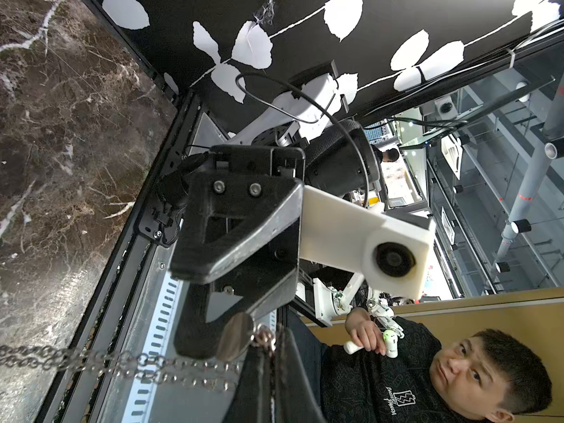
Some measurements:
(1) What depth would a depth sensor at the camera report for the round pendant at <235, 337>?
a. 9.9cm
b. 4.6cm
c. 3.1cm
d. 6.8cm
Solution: a
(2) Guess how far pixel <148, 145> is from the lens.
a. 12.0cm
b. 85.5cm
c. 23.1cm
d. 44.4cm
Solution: d
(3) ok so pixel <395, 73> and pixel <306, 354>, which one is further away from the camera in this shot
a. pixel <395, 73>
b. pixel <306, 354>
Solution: b
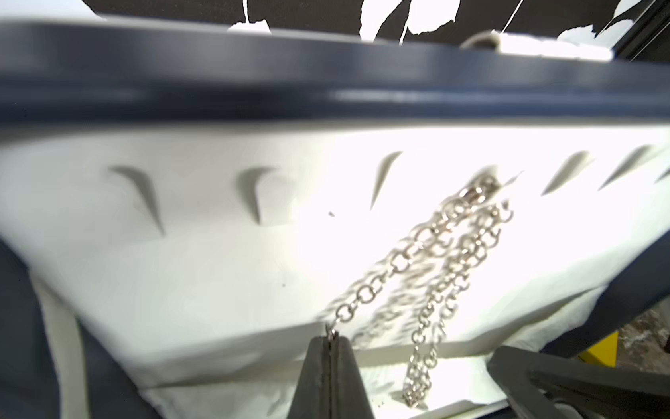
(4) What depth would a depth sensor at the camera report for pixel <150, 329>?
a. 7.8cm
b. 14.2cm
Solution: a
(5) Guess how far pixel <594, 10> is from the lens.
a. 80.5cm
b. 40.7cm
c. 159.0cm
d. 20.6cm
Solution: b
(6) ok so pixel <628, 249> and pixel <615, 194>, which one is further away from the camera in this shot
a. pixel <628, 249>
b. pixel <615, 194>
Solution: a
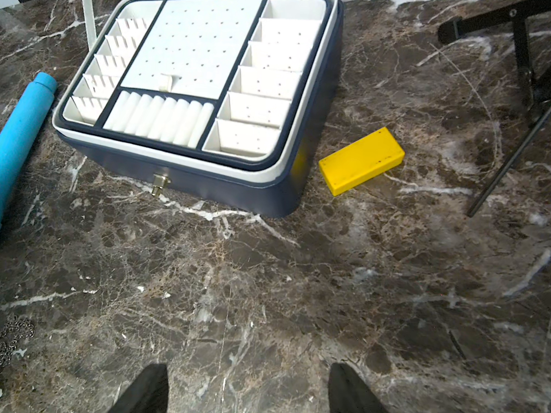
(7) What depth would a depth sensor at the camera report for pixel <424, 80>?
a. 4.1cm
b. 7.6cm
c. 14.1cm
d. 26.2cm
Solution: d
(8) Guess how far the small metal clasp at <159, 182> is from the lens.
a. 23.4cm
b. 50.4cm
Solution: a
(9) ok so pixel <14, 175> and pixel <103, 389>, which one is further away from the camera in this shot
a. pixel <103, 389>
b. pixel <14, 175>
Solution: b
